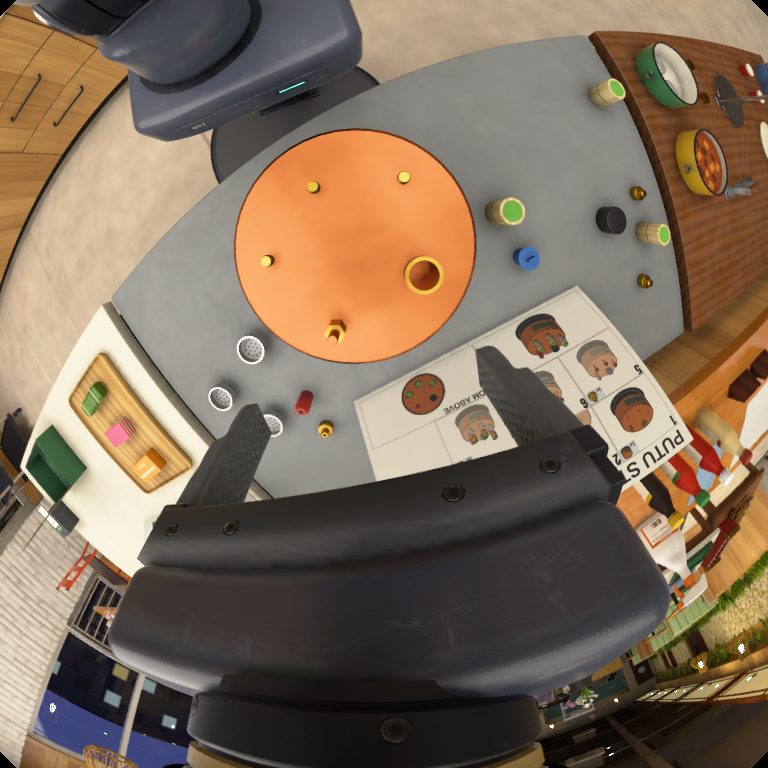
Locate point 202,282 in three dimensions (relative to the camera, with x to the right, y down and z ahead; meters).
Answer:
(-0.282, -0.158, 0.426)

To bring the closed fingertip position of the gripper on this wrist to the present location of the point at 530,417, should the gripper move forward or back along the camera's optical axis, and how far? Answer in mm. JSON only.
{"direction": "back", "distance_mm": 63}

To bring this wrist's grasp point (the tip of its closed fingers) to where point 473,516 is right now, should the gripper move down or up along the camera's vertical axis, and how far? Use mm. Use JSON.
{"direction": "down", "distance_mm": 19}

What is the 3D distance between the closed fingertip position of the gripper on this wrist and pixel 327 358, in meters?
0.19

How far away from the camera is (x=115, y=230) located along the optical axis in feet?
3.19

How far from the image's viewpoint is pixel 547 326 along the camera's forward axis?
436mm

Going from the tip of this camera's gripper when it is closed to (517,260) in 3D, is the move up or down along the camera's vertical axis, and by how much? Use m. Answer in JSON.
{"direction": "up", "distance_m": 0.184}

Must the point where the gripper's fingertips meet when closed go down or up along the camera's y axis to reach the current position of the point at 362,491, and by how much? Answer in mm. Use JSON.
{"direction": "down", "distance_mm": 18}

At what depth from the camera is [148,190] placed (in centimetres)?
91.8

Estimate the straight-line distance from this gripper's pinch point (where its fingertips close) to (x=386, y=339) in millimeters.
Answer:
178

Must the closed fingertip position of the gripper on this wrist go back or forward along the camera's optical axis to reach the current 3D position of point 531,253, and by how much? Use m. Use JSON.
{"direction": "forward", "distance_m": 0.239}

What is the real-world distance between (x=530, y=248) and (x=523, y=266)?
29 mm

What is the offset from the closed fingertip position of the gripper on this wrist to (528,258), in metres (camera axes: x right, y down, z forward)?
(0.212, -0.181, 0.240)

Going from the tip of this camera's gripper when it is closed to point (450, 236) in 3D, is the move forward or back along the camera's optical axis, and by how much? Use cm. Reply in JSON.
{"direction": "forward", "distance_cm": 12.5}

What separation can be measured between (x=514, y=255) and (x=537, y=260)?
0.118 feet

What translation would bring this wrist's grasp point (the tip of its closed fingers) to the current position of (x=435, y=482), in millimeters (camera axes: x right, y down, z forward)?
(19, 15, -93)

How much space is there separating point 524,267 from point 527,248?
2.8 cm

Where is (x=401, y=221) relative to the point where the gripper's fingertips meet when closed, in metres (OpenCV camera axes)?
(0.025, -0.157, 0.117)

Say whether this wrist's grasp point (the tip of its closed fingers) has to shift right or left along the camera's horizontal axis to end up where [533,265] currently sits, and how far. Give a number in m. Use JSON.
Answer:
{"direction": "right", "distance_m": 0.223}

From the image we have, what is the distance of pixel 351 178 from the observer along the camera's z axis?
0.25 m
